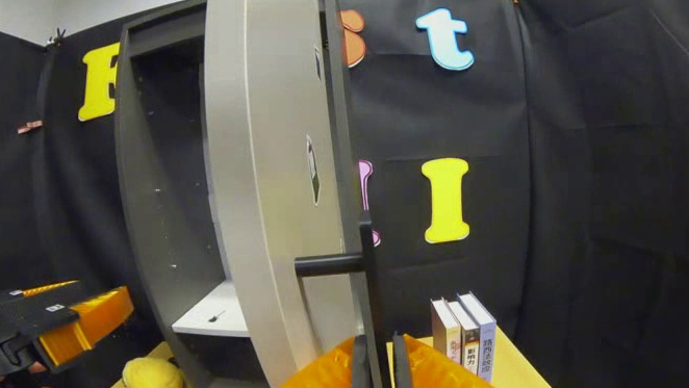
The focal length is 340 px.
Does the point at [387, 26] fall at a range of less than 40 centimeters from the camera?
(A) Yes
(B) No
(B) No
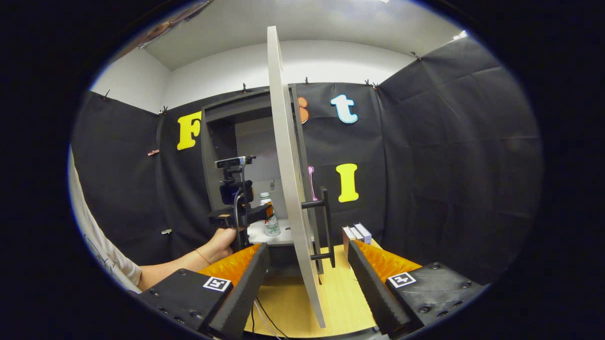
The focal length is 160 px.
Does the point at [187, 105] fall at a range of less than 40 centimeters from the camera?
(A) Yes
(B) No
(B) No
